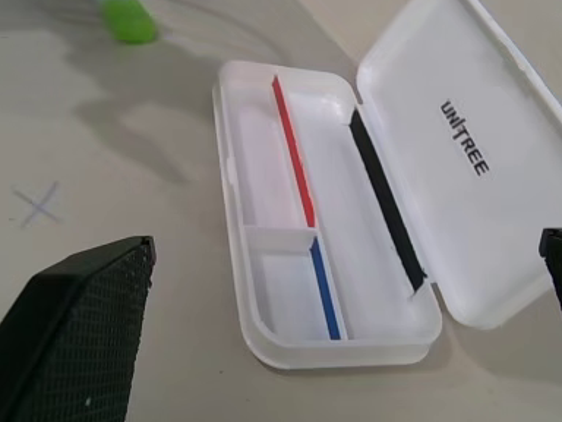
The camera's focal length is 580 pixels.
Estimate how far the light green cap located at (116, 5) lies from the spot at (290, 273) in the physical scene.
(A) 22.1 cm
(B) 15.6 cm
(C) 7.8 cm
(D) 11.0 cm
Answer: A
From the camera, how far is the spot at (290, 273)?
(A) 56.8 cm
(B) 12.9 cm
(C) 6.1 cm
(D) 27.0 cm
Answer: D
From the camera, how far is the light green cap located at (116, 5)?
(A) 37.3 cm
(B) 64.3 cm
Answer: A
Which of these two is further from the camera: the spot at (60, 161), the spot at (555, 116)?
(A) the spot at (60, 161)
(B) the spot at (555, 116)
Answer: A
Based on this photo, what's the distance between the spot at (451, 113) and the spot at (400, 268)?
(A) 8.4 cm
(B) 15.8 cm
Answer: A
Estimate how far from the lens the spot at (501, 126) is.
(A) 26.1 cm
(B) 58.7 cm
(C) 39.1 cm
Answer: A
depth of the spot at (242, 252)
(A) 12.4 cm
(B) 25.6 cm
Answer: B
